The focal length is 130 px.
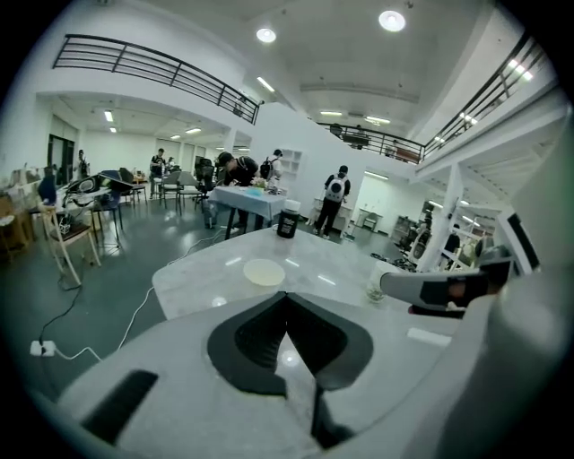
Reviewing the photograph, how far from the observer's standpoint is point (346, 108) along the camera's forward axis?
5.371 metres

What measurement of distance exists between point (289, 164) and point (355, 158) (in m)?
1.831

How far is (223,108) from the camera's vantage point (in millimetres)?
3024

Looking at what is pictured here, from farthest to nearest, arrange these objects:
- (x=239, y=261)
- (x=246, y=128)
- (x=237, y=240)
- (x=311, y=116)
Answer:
(x=311, y=116) > (x=246, y=128) > (x=237, y=240) > (x=239, y=261)

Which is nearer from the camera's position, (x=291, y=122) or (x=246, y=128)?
(x=291, y=122)

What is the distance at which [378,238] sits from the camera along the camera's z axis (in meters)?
4.192

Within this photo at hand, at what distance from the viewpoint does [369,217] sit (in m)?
5.021

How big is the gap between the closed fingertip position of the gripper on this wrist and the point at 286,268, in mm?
274

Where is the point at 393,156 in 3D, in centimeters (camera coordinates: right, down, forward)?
(372.1, -244.1, 371.8)

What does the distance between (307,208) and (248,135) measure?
3.320 meters

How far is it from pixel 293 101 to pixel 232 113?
3952mm

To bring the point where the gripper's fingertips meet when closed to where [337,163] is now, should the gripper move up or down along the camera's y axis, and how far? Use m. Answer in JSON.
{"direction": "up", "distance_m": 1.725}

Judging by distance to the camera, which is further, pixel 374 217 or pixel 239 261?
pixel 374 217

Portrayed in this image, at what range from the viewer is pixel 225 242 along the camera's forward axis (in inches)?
16.66

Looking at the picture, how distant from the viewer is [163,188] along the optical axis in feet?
7.083

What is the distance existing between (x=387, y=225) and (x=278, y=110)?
594.8cm

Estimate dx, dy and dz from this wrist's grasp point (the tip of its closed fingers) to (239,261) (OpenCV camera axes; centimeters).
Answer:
(-13.6, 4.3, 24.2)

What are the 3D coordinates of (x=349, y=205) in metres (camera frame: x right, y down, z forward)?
(1.635, -0.533, 3.346)

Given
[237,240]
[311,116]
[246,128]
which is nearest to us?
[237,240]

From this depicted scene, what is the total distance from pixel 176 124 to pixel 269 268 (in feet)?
18.970

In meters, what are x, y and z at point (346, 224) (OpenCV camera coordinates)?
(1.452, -0.036, 3.135)

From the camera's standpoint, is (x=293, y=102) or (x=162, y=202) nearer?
(x=162, y=202)

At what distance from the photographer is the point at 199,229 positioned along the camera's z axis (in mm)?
1973

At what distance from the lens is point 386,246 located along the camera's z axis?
3.517 metres

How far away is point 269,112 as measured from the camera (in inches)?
150.53

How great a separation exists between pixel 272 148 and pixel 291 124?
3.175 ft

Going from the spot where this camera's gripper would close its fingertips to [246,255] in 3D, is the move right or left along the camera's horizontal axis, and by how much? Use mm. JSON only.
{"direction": "left", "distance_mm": 128}
